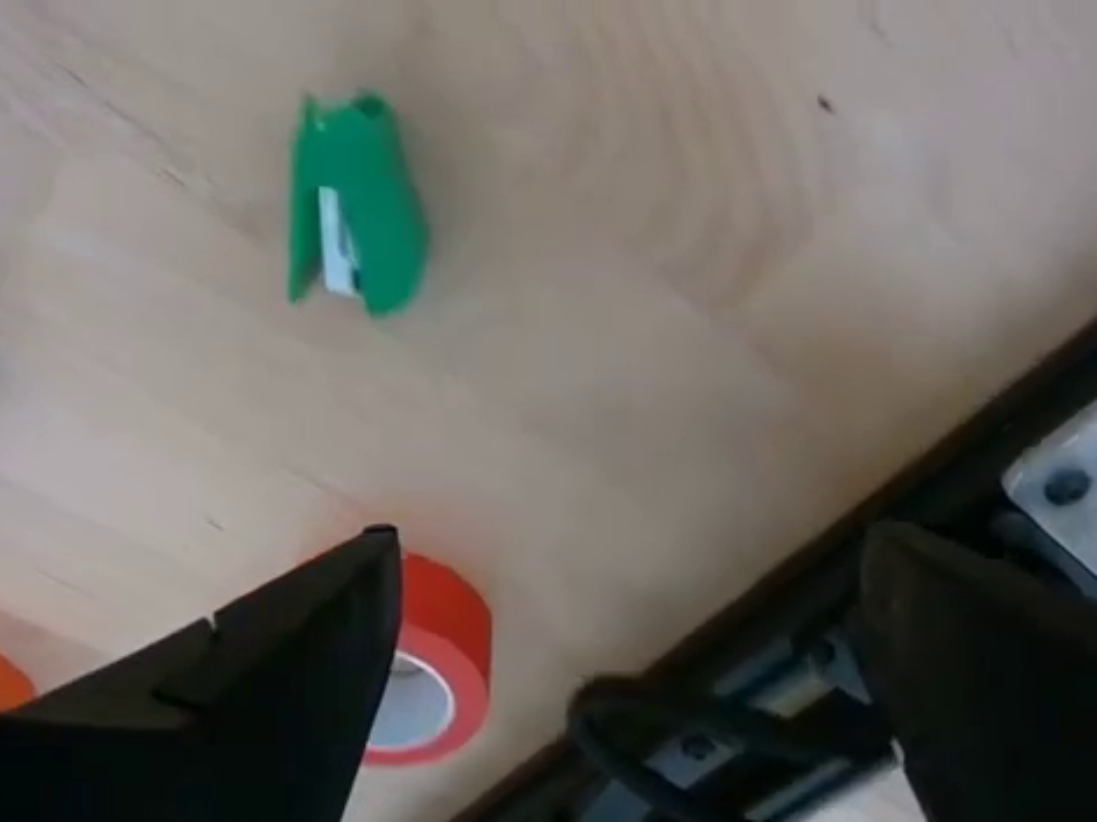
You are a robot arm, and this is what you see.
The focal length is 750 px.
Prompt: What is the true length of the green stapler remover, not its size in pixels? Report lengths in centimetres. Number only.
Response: 3.6

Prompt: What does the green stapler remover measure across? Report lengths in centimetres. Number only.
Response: 2.4

